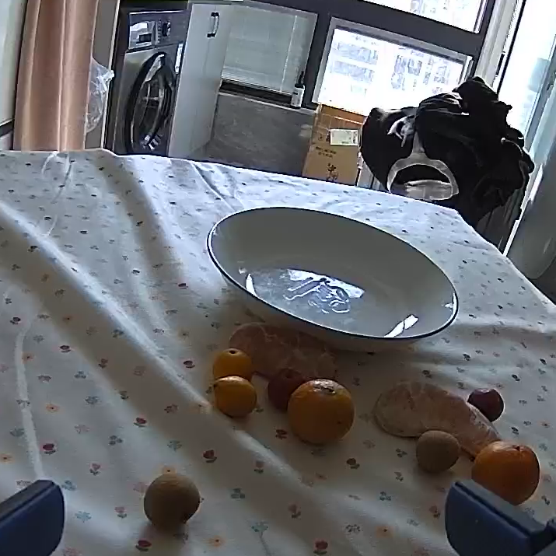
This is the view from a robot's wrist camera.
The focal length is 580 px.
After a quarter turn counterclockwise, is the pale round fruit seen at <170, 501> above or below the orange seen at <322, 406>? below
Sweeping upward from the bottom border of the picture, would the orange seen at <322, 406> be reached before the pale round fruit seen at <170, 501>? no
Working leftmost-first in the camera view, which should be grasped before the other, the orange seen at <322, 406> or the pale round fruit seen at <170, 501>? the pale round fruit
